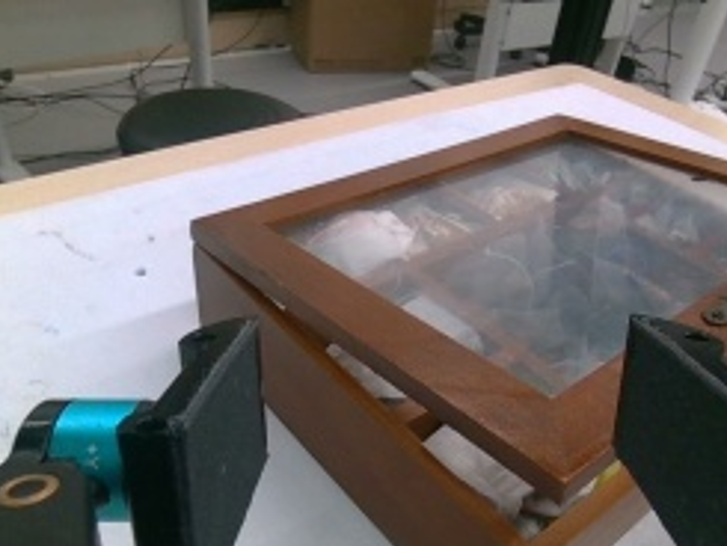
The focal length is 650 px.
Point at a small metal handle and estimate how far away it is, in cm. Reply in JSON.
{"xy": [719, 318], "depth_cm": 23.4}
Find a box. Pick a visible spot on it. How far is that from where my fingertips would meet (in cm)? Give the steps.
Where the fingertips would meet: pixel (444, 391), depth ≈ 11.2 cm
Box: pixel (351, 37), depth ≈ 252.2 cm
Ahead = object depth − fingertip depth = 252.2 − 11.2 = 241.0 cm
Right of the fingertips ≈ -13.5 cm
Down from the fingertips ≈ -125.3 cm
Straight-line distance = √(ahead² + right² + down²) = √(241.0² + (-13.5)² + (-125.3)²) = 272.0 cm
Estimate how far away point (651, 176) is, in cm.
36.4
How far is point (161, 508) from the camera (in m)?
0.077
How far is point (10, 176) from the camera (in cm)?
157.3
